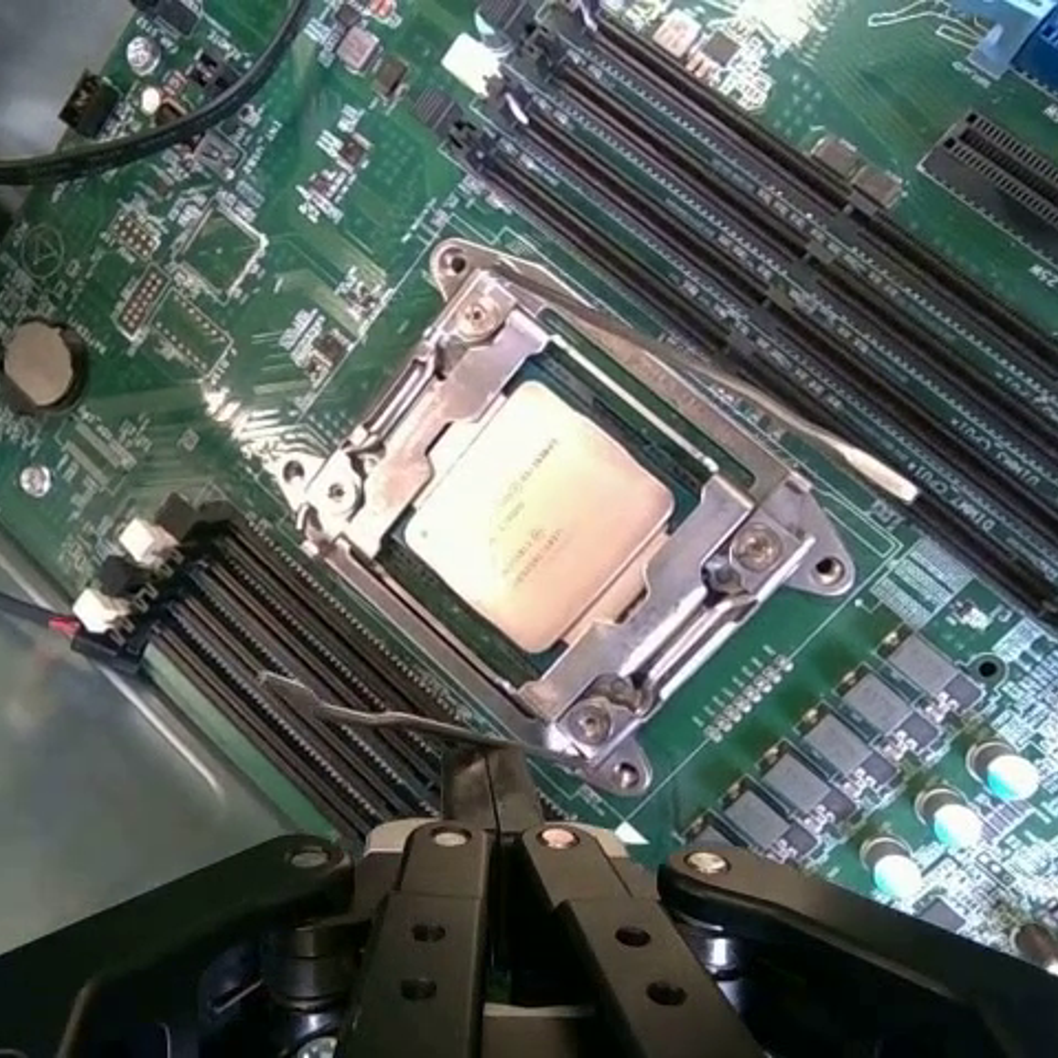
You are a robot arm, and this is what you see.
the cpu near (x=541, y=536) distance from viewpoint (inches):
6.6
true width of the cpu near (x=541, y=536) (inches):
1.7
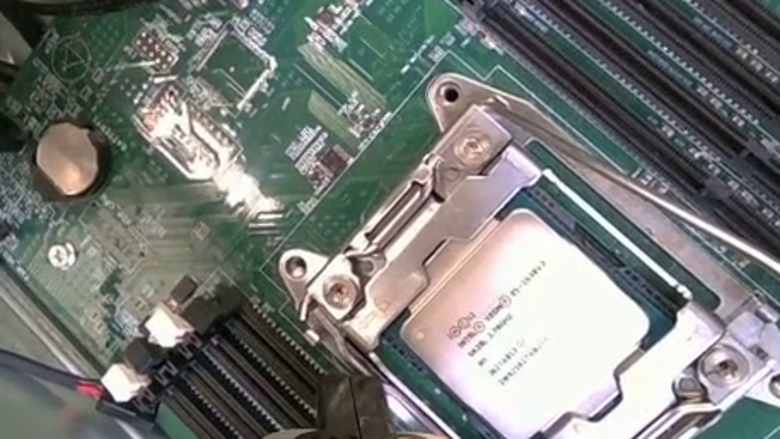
the silver metal load plate near (x=436, y=246) distance from viewpoint (inches):
6.0
true width of the small square cpu near (x=526, y=325) (inches):
1.6
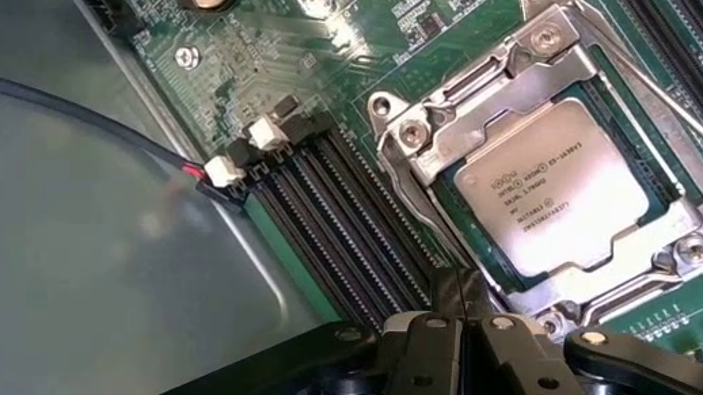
the cpu near (x=558, y=185) distance from viewpoint (inches):
5.8
